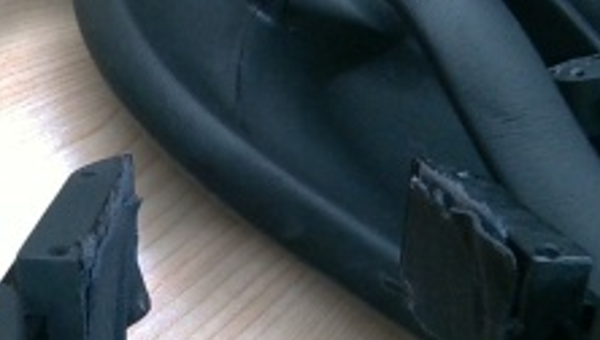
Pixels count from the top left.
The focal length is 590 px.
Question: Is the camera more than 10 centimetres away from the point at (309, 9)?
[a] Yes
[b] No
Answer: a

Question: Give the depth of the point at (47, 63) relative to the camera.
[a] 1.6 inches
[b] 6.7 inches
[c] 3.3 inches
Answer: b

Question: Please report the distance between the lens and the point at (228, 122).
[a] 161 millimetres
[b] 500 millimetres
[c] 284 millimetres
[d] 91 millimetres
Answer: a

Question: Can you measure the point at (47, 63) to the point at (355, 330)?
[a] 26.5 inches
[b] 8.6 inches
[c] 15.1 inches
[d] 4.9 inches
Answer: d

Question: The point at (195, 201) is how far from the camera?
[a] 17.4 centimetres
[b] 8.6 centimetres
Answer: a

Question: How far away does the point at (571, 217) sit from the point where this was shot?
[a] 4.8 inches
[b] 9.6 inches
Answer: a

